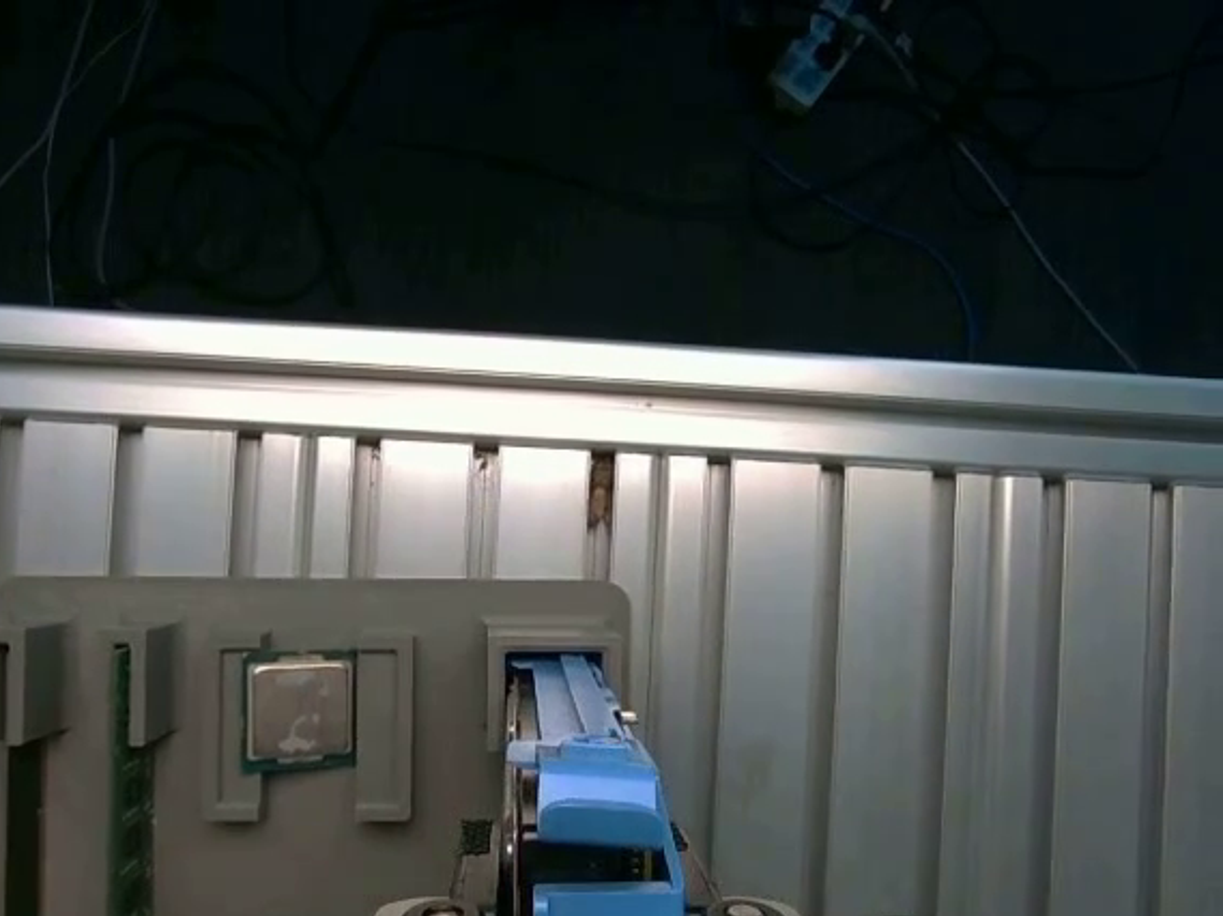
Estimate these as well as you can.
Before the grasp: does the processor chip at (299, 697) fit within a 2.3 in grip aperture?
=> yes
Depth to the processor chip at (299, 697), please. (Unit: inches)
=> 10.5
